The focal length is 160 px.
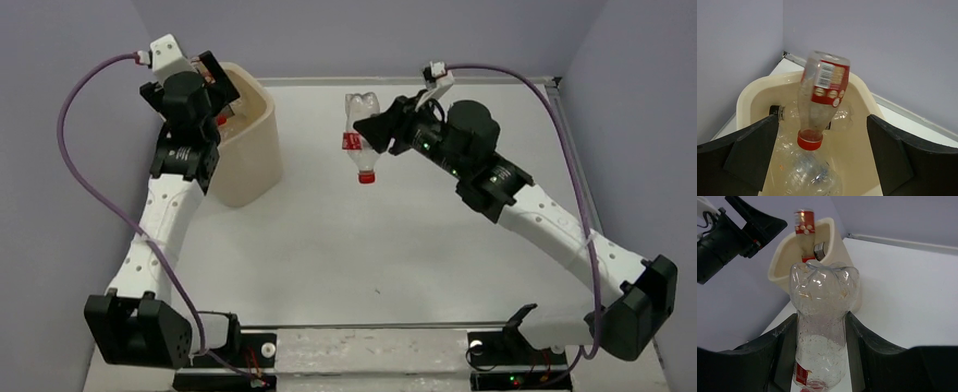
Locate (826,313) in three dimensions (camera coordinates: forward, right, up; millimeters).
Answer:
(126, -1, -14)

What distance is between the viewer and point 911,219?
556mm

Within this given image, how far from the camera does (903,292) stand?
51.2 cm

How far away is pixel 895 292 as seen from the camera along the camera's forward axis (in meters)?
0.525

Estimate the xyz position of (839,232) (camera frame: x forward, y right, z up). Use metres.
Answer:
(0.824, 0.060, 0.323)

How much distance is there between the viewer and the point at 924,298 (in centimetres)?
46.9

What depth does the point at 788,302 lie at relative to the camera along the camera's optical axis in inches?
31.46

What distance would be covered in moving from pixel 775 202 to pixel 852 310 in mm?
485

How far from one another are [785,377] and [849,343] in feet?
0.158

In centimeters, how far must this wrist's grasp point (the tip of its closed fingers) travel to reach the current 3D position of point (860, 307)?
42.1

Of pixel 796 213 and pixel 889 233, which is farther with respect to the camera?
pixel 889 233

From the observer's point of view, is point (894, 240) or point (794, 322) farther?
point (894, 240)

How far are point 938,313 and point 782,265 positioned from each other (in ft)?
1.490

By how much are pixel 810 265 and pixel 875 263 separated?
556 mm

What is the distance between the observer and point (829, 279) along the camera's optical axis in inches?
4.86

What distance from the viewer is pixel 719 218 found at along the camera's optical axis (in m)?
0.287

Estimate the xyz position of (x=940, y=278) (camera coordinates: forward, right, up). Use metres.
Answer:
(0.481, 0.339, 0.051)

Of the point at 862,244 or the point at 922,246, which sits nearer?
the point at 922,246

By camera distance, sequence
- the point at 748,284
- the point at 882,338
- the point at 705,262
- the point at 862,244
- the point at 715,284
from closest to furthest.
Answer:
the point at 882,338, the point at 705,262, the point at 715,284, the point at 748,284, the point at 862,244

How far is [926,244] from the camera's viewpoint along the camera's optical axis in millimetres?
582

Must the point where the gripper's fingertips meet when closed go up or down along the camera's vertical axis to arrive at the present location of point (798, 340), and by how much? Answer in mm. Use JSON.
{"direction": "down", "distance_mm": 19}

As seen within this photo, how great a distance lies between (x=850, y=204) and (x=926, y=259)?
1.284 ft

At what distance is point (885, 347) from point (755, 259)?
659 millimetres

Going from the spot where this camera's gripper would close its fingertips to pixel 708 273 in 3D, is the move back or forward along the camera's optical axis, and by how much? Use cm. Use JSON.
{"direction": "forward", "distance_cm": 12.5}

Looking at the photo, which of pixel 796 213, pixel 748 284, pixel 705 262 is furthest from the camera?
pixel 748 284

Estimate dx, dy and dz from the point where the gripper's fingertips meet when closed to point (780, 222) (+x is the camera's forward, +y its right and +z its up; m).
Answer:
(0.183, -0.093, 0.171)

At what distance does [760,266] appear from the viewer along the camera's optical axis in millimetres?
650
